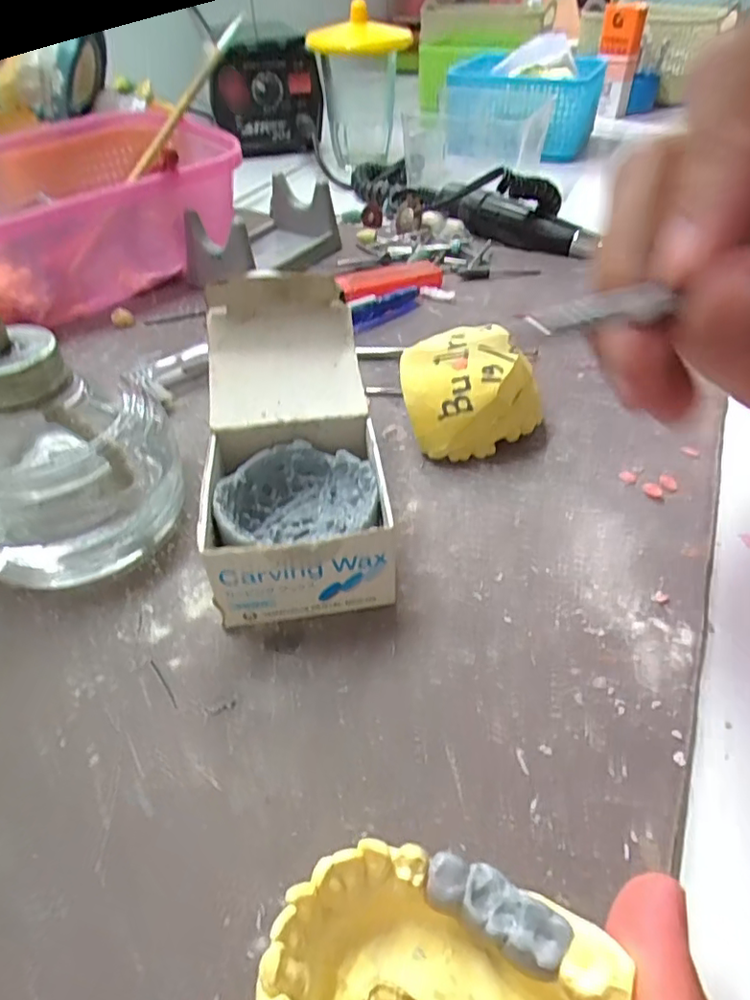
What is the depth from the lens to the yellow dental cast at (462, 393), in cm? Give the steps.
Edge pixels: (451, 329), (489, 456)
Physical size parallel to the image plane ≈ 5.4 cm
Size in pixels = sqrt((489 - 451)^2 + (456 - 329)^2) = 133 px
Focal length ≈ 590 px
Depth = focal length * physical size / size in pixels = 590 * 5.4 / 133 = 24.0 cm
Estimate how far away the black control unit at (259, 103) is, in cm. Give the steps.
Edge pixels: (266, 38), (266, 156)
Physical size parallel to the image plane ≈ 11.0 cm
Size in pixels = 156 - 38 = 118 px
Depth = focal length * physical size / size in pixels = 590 * 11.0 / 118 = 55.0 cm
